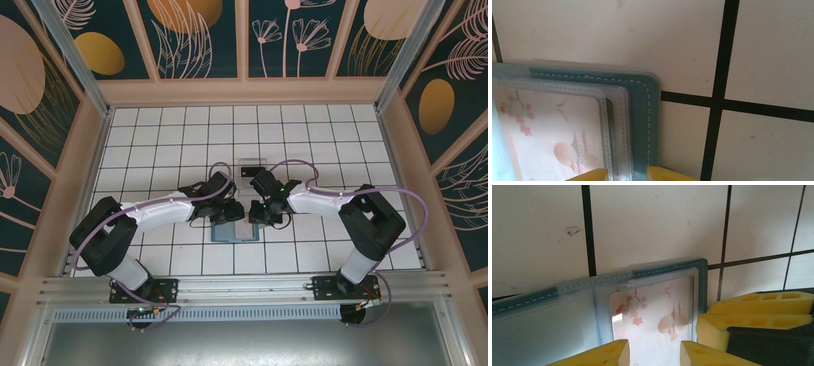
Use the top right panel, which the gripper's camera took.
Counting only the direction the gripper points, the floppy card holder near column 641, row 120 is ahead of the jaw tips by 0.9 centimeters.
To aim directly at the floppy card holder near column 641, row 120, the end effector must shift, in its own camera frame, up.
